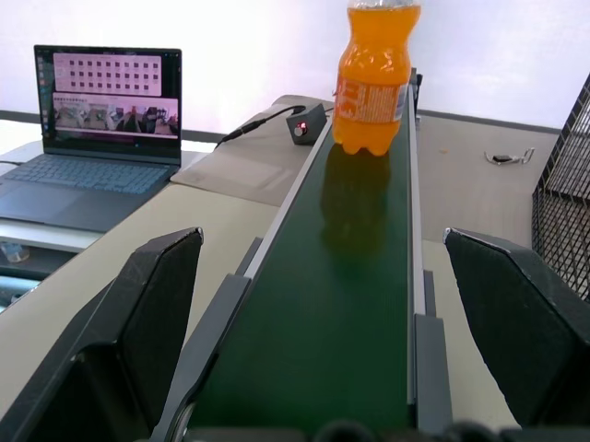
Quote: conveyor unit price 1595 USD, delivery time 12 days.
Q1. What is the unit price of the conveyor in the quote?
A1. 1595 USD

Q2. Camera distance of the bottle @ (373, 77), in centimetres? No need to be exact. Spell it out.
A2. twenty-nine centimetres

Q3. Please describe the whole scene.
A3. A narrow green conveyor belt runs away from the camera across a beige surface, with a plastic bottle of orange drink standing near its far end. An open laptop sits on the left, and a small black box with a cable is beside the belt. Dark gripper fingers frame the view on both sides, and the background is a bright white wall.

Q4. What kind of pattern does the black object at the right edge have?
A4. A mesh grid

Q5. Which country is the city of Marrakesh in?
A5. Marrakesh is in Morocco.

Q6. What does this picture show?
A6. A bottle of orange drink stands on a green conveyor belt between two black gripper fingers, with an open laptop off to the left.

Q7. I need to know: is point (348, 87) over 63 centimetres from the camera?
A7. no

